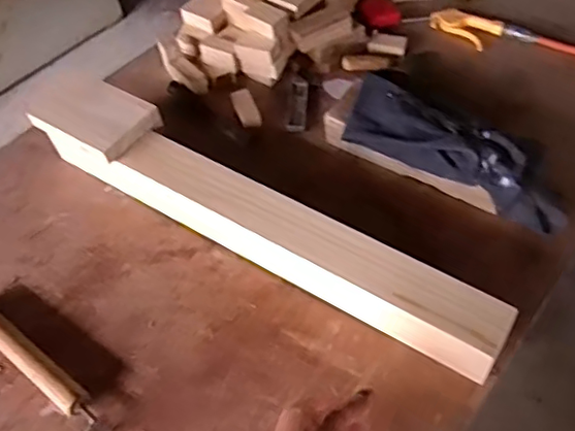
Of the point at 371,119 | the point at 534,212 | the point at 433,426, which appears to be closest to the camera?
the point at 433,426

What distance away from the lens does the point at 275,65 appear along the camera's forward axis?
1029mm

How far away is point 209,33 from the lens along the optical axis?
107.6 cm

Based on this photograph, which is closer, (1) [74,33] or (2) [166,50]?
(2) [166,50]

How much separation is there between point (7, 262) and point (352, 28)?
2.193 feet

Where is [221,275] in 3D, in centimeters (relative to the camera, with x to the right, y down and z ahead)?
(-9.1, 8.5, 85.0)

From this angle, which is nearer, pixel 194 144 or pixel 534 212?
pixel 534 212

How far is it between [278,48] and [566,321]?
4.041 feet

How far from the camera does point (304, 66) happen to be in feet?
3.593

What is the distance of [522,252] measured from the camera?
803 millimetres

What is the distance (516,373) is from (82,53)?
6.887ft

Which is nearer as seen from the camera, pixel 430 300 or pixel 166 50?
pixel 430 300

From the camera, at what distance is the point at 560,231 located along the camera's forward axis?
2.541 feet

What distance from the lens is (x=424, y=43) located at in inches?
43.47

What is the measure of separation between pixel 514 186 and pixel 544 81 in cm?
37.4

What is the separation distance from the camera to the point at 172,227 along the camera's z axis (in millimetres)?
899

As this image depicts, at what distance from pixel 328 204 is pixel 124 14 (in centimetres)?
198.3

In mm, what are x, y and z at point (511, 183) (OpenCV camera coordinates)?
(306, -45, 784)

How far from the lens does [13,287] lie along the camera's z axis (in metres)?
0.890

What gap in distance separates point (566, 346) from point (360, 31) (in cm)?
110.6

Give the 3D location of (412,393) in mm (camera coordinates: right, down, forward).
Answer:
(152, 216, 704)

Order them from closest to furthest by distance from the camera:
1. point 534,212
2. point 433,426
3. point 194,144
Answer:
point 433,426, point 534,212, point 194,144

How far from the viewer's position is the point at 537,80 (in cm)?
105.0
